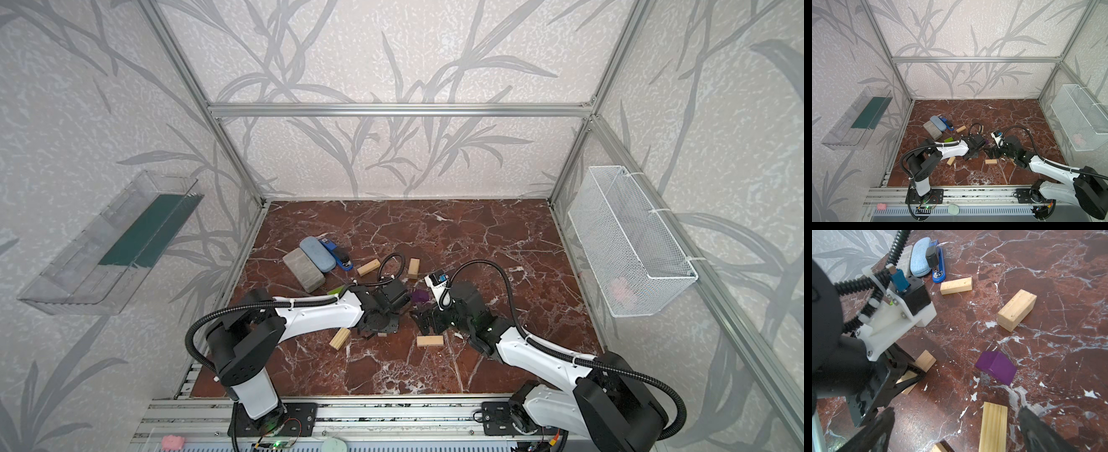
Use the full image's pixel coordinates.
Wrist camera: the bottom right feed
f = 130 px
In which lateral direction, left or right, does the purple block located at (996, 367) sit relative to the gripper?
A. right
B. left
A. right
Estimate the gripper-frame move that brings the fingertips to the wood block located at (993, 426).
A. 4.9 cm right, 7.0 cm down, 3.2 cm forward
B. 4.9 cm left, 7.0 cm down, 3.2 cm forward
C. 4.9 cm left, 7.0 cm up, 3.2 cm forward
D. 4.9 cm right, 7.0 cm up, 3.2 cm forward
A. 4.9 cm right, 7.0 cm down, 3.2 cm forward
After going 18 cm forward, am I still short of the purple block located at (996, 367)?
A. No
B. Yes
A. No
